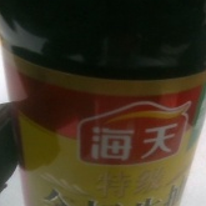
Question: What's the camera's distance to the spot at (191,167)?
[A] 366 millimetres [B] 218 millimetres
Answer: B

Question: From the camera, how far is the spot at (39,154)?
[A] 76 millimetres [B] 135 millimetres [C] 242 millimetres
Answer: A

Question: Estimate the camera's range to the spot at (197,172).
[A] 438 millimetres [B] 214 millimetres
Answer: B

Question: From where this photo was taken, how far away is the spot at (129,149)?
[A] 7 millimetres [B] 15 millimetres [C] 67 millimetres [D] 32 millimetres
Answer: C

Question: What's the distance to the spot at (124,146) from the camera position?
[A] 115 millimetres [B] 22 millimetres [C] 38 millimetres [D] 66 millimetres
Answer: D

Question: How far do you reckon the spot at (129,149) is from the spot at (76,203)?
[A] 42 millimetres [B] 127 millimetres [C] 73 millimetres [D] 24 millimetres
Answer: D

Question: How far off is the spot at (191,167) from the spot at (197,172) in millimeters?
Answer: 6 millimetres.

Question: If I'm looking through this camera, how far away is the spot at (85,201)?
[A] 25 millimetres [B] 14 millimetres [C] 43 millimetres [D] 77 millimetres
Answer: D

